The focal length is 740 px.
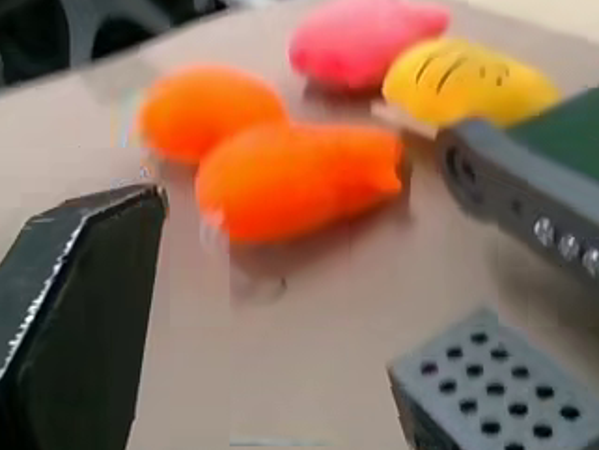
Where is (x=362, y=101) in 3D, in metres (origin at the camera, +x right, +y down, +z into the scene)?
(0.041, -0.080, 0.473)

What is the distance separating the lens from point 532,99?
14.04 inches

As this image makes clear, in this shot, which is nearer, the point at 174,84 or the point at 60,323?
the point at 60,323

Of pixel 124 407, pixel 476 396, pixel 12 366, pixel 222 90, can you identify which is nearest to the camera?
pixel 12 366

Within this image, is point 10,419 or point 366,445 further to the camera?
point 366,445

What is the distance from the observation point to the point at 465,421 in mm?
217

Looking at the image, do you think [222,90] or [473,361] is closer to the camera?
[473,361]

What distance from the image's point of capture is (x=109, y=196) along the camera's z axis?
0.294 ft

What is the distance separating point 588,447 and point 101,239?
0.562ft

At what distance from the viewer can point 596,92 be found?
0.292m

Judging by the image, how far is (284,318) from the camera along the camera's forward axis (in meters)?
0.316

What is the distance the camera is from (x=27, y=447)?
0.063 metres

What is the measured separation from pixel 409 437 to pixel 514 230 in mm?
79

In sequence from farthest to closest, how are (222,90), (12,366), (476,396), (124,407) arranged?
1. (222,90)
2. (476,396)
3. (124,407)
4. (12,366)

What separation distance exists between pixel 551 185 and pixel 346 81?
252 mm

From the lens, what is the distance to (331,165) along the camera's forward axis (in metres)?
0.347

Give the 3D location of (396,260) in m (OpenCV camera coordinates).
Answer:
(0.044, 0.016, 0.330)

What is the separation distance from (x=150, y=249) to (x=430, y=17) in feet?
1.389

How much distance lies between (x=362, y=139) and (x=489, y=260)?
0.090m

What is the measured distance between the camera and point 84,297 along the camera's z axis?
0.237 ft

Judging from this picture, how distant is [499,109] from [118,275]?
11.99 inches

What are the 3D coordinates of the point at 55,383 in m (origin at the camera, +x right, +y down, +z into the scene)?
(-0.021, 0.014, 0.066)

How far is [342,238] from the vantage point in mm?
355
